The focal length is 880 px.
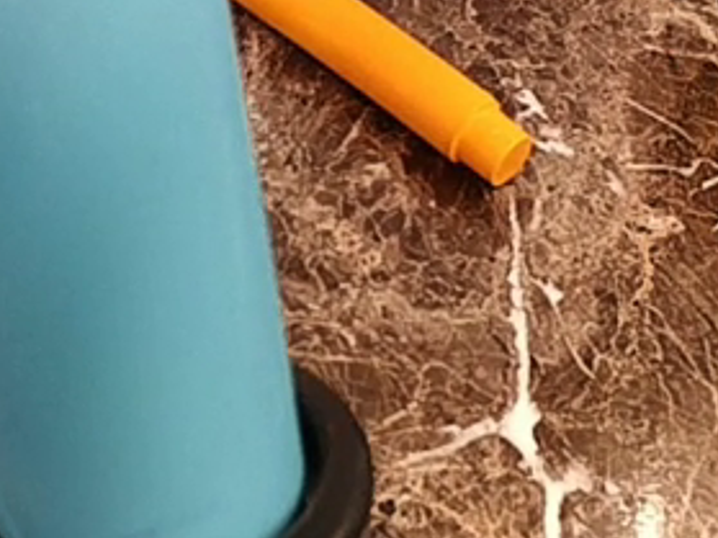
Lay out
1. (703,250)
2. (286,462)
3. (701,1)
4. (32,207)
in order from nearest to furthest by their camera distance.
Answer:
1. (32,207)
2. (286,462)
3. (703,250)
4. (701,1)

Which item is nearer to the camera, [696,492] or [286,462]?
[286,462]

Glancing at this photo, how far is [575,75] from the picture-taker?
40.4cm

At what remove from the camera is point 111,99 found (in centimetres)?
5.2

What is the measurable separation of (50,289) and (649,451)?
27.1 centimetres

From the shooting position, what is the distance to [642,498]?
0.280 metres

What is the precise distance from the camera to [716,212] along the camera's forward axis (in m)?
0.356

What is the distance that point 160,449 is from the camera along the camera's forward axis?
0.063 meters

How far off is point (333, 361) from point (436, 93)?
0.119 meters

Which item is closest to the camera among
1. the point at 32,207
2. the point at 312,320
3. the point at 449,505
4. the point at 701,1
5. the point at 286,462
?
the point at 32,207

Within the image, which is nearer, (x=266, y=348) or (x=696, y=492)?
(x=266, y=348)

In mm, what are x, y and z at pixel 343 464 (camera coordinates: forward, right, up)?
(81, -1, -18)

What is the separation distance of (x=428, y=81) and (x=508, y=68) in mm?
68

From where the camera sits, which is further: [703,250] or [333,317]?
[703,250]

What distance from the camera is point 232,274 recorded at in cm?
6.4

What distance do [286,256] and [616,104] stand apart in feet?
0.567

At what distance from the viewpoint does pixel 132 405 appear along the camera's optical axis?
0.061 metres

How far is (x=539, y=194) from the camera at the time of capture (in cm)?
35.8

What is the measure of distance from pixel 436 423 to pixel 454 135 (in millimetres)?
118

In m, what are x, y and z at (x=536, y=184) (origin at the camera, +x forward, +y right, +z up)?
(0.362, 0.074, 0.035)

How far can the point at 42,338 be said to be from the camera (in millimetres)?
57

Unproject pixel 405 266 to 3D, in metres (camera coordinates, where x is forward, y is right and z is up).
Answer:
(0.334, 0.017, 0.001)
